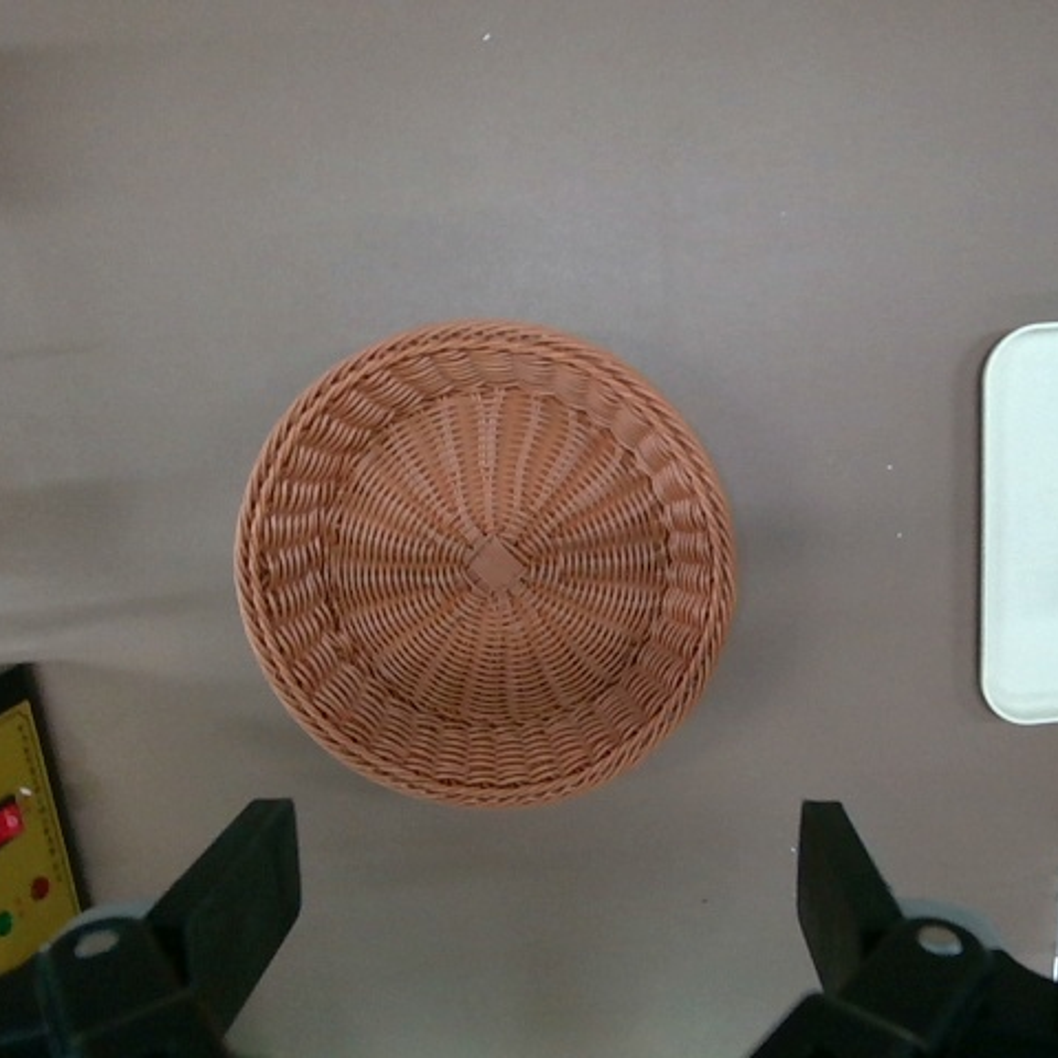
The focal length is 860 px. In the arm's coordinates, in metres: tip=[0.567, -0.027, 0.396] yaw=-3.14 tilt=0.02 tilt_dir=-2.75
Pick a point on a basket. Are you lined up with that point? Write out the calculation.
Basket: at (486, 563)
Going straight down, the gripper lands at: (585, 527)
Error right in the picture ≈ -0.063 m
Error up in the picture ≈ -0.021 m
Picture right, in the arm's axes = (cos(yaw), sin(yaw)) = (cos(-3.14), sin(-3.14)) = (-1.000, -0.002)
Picture up, in the arm's axes = (-sin(yaw), cos(yaw)) = (0.002, -1.000)
Move = error right × picture right + error up × picture up = -0.063 × (-1.000, -0.002) + (-0.021) × (0.002, -1.000) = (0.063, 0.021) m
New position = tip + move = (0.567, -0.027) + (0.063, 0.021) = (0.630, -0.006) m
Distance to move = √(0.063² + 0.021²) = 0.066 m
Lined up (within 0.02 m)? 0.066 ≥ 0.02, so no
